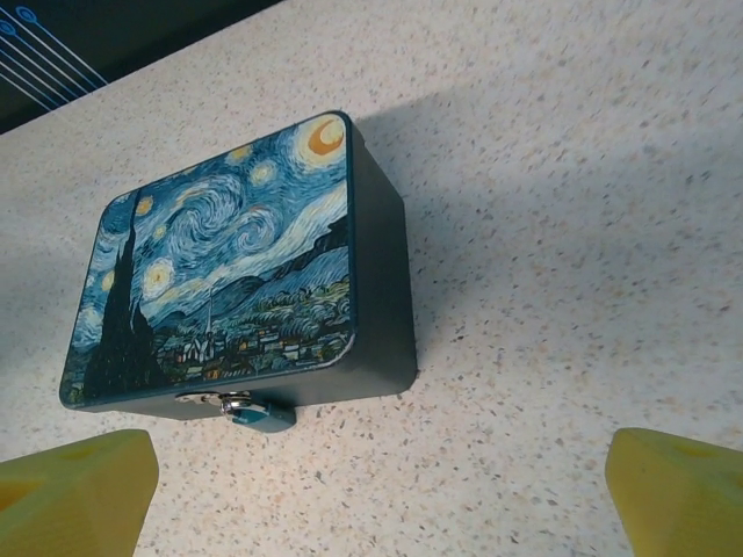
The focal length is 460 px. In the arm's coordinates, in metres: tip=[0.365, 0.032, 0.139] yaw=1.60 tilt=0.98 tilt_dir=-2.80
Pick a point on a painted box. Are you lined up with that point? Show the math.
Painted box: at (249, 272)
Spot straight below the gripper: (500, 477)
Error right in the image: about -0.088 m
Error up in the image: about 0.085 m
Image right, in the arm's axes = (cos(yaw), sin(yaw)) = (cos(1.60), sin(1.60)) = (-0.029, 1.000)
Image up, in the arm's axes = (-sin(yaw), cos(yaw)) = (-1.000, -0.029)
Move = error right * image right + error up * image up = -0.088 * (-0.029, 1.000) + 0.085 * (-1.000, -0.029) = (-0.082, -0.090) m
Target = tip + move = (0.365, 0.032) + (-0.082, -0.090) = (0.283, -0.058) m
Length of the move = sqrt((-0.082)^2 + (-0.090)^2) = 0.122 m
Lined up (within 0.02 m)? 0.122 >= 0.02, so no
